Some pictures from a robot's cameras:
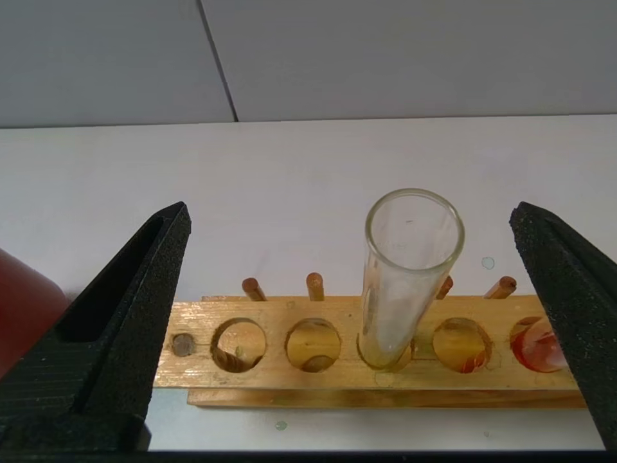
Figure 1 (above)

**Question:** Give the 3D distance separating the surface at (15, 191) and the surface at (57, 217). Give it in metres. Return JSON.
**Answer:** {"estimate_m": 0.051}

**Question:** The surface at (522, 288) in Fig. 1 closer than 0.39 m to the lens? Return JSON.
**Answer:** {"estimate": true}

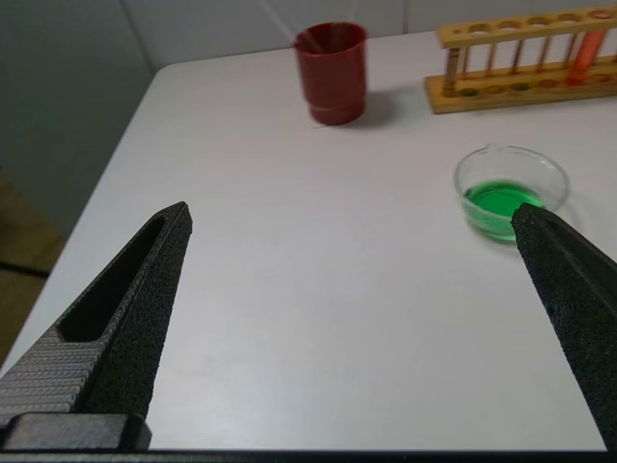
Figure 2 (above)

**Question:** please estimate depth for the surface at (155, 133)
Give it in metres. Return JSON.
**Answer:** {"estimate_m": 0.538}

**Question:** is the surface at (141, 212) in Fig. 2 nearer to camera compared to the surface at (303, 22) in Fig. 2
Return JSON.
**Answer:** {"estimate": true}

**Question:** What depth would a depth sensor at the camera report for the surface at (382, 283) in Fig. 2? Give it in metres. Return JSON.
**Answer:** {"estimate_m": 0.339}

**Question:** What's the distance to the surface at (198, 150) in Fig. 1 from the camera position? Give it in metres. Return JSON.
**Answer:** {"estimate_m": 0.345}

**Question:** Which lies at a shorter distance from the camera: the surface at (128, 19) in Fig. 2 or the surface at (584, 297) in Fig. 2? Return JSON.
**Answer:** {"estimate": "surface at (584, 297) in Fig. 2"}

